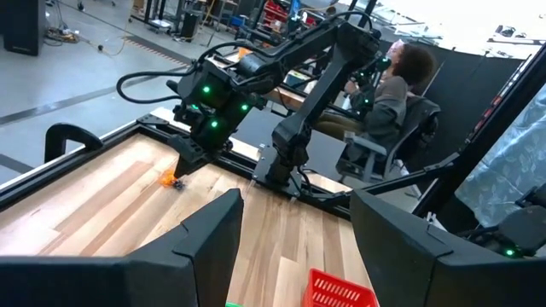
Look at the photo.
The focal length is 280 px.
The spot at (x=26, y=152) lies at roughly 1702 mm from the camera.
The spot at (x=221, y=125) lies at roughly 501 mm from the camera.
The spot at (x=103, y=151) lies at roughly 565 mm from the camera.
The spot at (x=421, y=248) lies at roughly 64 mm from the camera.
The spot at (x=96, y=94) lies at roughly 2671 mm from the camera.
The spot at (x=379, y=57) lies at roughly 579 mm from the camera.
